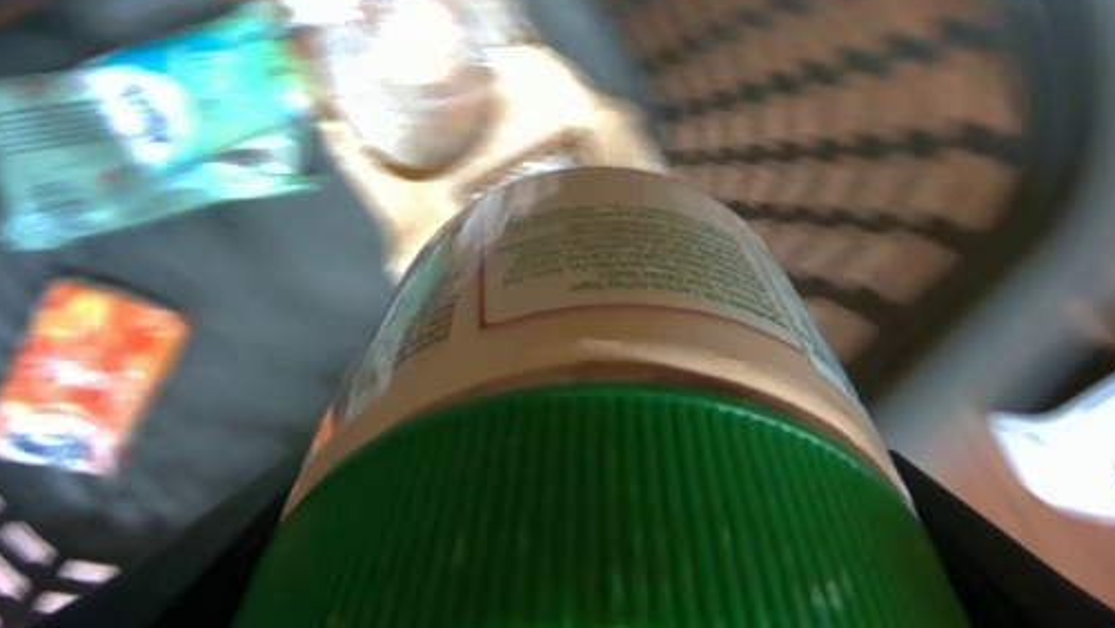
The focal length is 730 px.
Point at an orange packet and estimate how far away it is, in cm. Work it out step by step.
Pixel: (101, 346)
Endpoints: (41, 464), (125, 295)
Size in pixels = √((125 - 41)² + (464 - 295)²) = 189 px
True size ≈ 7.5 cm
Depth = focal length × true size / size in pixels = 730 × 7.5 / 189 = 29.0 cm
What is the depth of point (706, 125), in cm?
37.3
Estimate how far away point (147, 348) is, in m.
0.311
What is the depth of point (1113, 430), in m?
0.506
